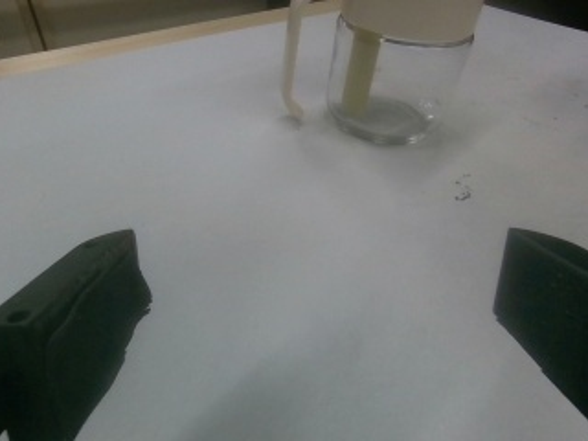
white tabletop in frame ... Yes
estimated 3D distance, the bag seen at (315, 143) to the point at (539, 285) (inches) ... Bag not visible
